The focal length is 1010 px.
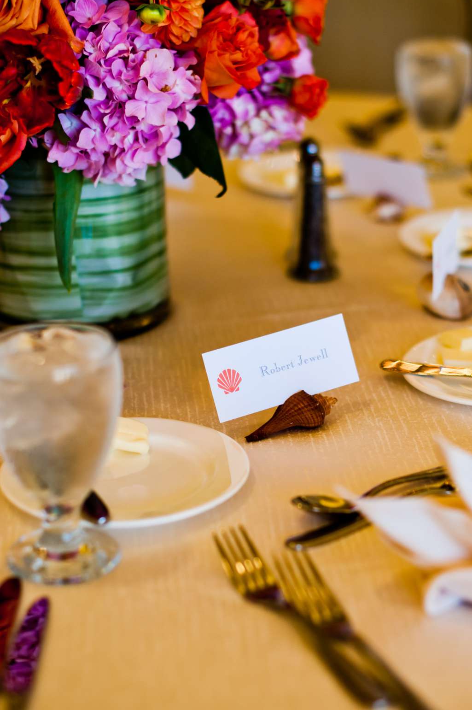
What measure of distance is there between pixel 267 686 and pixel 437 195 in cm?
108

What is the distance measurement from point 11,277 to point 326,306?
1.20 feet

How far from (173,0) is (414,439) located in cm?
44

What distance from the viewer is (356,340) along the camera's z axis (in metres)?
1.10

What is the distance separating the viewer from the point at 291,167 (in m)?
1.63

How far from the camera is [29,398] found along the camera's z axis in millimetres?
646

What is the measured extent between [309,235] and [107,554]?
2.05 feet

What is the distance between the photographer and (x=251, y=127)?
1077 millimetres

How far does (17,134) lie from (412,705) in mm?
570

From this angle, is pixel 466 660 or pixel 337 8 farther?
pixel 337 8

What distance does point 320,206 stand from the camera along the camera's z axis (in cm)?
124

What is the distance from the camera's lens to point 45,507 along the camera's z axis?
0.71m

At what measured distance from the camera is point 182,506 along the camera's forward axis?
771 millimetres

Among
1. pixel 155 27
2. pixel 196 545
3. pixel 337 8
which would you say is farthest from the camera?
pixel 337 8

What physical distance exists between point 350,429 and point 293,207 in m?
0.63

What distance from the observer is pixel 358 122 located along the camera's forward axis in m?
1.86

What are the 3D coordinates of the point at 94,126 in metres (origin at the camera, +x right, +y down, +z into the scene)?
(-0.13, -0.20, 0.91)

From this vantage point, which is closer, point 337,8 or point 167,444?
point 167,444

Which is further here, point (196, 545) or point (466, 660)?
point (196, 545)

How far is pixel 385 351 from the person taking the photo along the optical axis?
1.07m

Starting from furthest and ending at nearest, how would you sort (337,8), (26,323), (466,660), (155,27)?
(337,8), (26,323), (155,27), (466,660)

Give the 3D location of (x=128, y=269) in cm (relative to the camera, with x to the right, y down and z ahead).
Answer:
(-11, -9, 106)

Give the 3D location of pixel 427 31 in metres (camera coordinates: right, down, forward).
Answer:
(0.44, -0.74, 2.34)
